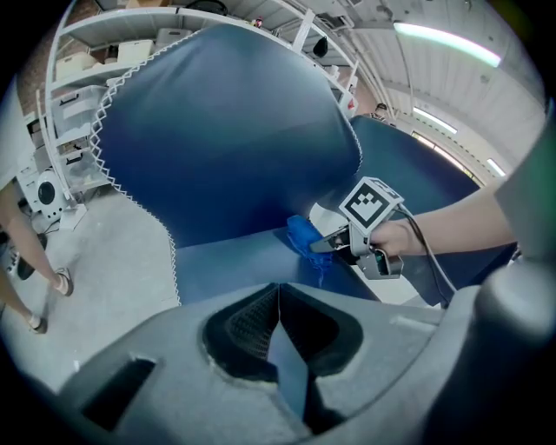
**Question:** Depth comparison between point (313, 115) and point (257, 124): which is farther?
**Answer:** Point (313, 115)

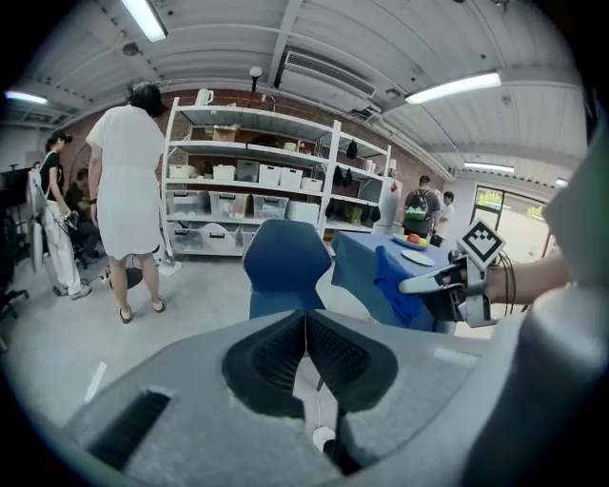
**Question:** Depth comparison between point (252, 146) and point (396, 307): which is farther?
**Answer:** Point (252, 146)

